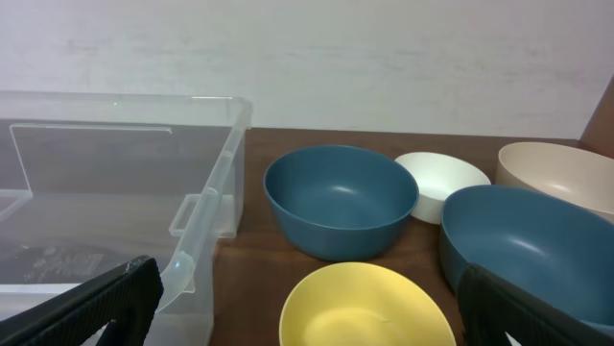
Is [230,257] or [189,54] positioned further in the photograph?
[189,54]

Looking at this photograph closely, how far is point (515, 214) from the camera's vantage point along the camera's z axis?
1.084 feet

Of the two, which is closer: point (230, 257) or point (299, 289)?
point (299, 289)

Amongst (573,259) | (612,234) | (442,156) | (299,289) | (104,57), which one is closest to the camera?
(299,289)

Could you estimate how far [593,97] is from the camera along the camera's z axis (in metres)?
0.552

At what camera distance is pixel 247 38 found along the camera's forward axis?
1.709ft

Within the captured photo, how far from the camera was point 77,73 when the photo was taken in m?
0.561

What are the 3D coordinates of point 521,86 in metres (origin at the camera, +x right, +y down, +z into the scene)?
(0.385, -0.150, 0.547)

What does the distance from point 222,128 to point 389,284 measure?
238 mm

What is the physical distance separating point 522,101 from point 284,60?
17.15 inches

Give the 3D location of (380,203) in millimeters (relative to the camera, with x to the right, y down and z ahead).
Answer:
(93, 39, 382)

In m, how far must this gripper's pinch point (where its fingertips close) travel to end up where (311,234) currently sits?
0.195

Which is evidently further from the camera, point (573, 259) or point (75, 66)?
point (75, 66)

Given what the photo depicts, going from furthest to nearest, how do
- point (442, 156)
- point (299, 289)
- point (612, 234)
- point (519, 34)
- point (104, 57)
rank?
1. point (104, 57)
2. point (519, 34)
3. point (442, 156)
4. point (612, 234)
5. point (299, 289)

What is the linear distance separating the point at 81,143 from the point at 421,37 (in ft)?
1.696

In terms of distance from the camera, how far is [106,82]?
56.5cm

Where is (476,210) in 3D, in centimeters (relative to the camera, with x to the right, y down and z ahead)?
(18.4, 4.1, 33.0)

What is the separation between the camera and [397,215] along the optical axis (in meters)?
0.348

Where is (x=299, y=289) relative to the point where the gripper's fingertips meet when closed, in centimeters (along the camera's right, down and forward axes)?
(-0.3, 5.6, 14.6)

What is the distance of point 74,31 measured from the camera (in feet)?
1.727

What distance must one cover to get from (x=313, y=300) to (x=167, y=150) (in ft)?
0.801

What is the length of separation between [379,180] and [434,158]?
11.5 centimetres

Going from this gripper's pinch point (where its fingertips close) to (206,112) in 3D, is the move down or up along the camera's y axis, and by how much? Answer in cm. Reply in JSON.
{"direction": "up", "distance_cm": 10.1}

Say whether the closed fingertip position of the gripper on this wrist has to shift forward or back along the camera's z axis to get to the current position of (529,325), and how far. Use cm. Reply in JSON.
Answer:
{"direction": "back", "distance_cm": 2.9}

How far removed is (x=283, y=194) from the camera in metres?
0.369

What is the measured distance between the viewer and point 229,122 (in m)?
0.352

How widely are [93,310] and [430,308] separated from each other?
22.5 centimetres
